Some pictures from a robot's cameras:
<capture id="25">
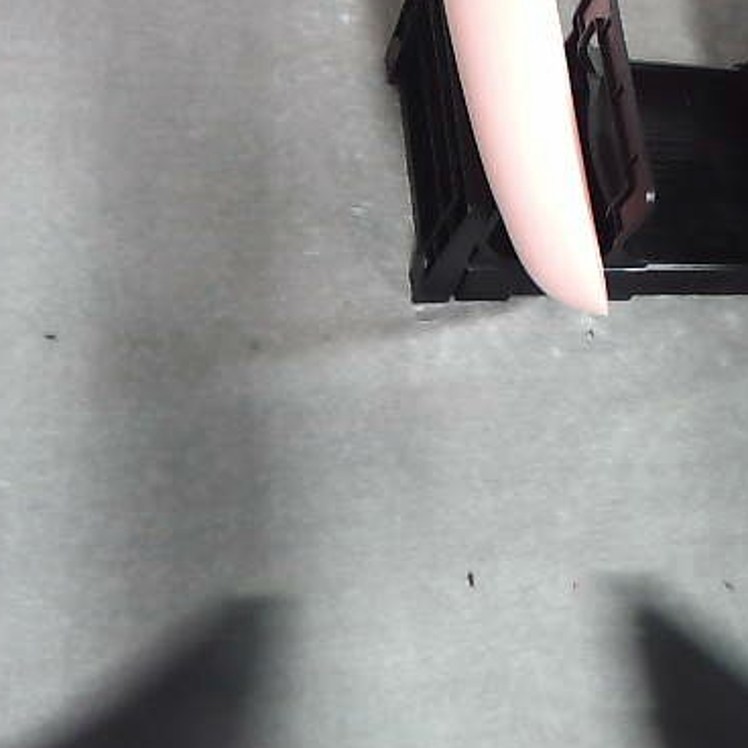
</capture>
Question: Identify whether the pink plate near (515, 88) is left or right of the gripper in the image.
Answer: right

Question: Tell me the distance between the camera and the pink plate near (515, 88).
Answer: approx. 9.7in

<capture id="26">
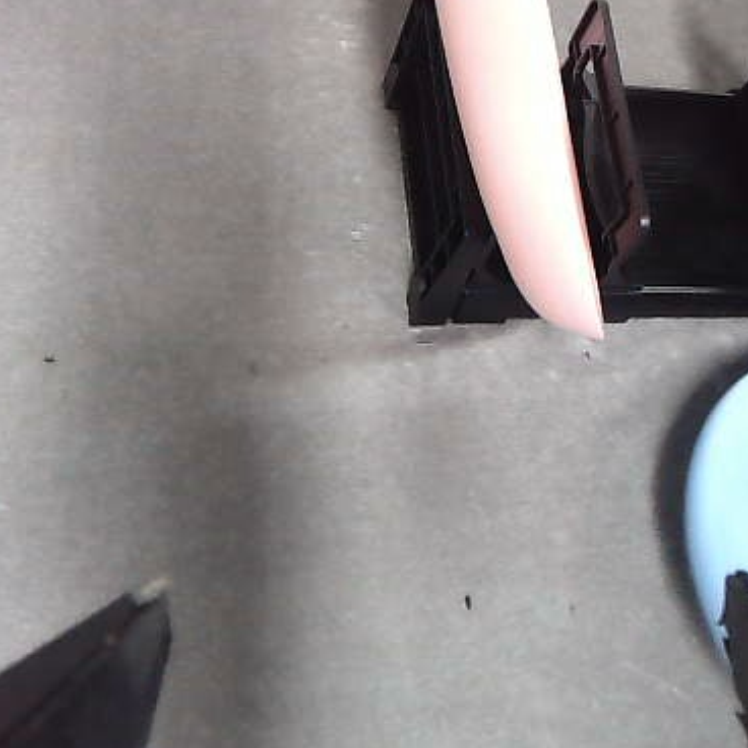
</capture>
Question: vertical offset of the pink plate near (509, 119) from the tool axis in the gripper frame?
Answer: 2.0in up

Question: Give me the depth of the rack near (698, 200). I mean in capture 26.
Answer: approx. 17.5in

